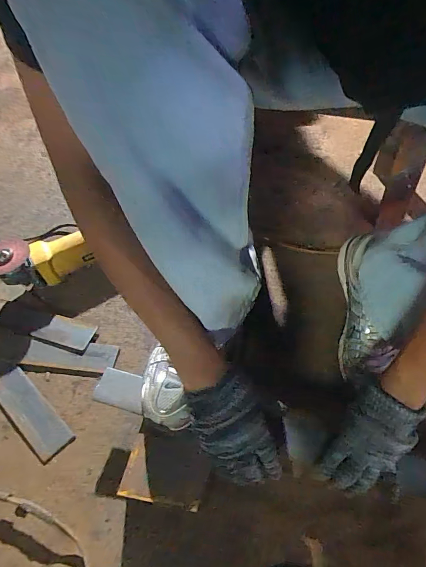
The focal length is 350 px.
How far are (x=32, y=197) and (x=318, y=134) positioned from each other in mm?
707

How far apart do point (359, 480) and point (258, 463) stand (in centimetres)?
12.3

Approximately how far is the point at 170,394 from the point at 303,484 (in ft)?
0.712

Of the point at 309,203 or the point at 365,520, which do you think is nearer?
the point at 365,520

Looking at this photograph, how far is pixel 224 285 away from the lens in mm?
365

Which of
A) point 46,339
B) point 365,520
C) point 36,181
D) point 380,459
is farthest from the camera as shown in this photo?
point 36,181

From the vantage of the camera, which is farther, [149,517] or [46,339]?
[46,339]

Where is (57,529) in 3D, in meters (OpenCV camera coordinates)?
(-0.189, 0.304, 0.449)

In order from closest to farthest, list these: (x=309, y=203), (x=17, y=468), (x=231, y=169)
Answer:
(x=231, y=169), (x=17, y=468), (x=309, y=203)

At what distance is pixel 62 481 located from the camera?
1.582ft

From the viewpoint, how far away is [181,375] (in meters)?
0.382

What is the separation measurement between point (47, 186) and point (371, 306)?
2.608ft

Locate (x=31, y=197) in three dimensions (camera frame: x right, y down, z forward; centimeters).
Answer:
(-40.4, -19.3, 84.4)

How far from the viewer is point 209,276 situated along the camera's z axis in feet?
1.111

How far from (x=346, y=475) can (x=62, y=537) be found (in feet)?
1.157

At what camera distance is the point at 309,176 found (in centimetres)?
81.7

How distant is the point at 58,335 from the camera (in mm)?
615

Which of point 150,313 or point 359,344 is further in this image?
point 359,344

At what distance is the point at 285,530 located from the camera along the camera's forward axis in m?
0.430

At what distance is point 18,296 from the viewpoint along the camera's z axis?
26.46 inches

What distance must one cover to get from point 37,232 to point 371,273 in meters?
0.658

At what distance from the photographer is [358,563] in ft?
1.310

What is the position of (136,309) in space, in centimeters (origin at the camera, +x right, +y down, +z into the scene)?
(-7.9, 2.7, 38.0)
